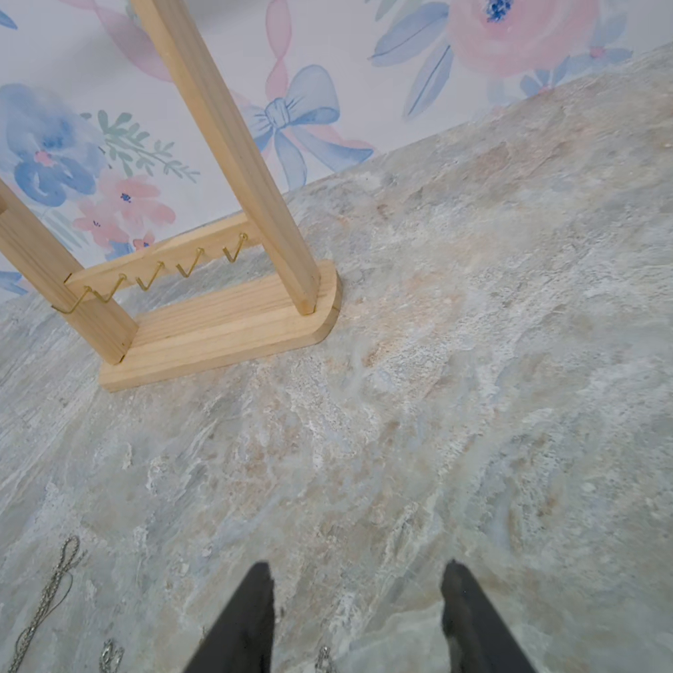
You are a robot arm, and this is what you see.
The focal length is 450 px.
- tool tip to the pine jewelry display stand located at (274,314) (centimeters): 31.8
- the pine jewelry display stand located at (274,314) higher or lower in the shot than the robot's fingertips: higher
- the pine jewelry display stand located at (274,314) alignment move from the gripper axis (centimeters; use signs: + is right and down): (-8.2, 7.8)
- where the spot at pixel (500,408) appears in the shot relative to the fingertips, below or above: above
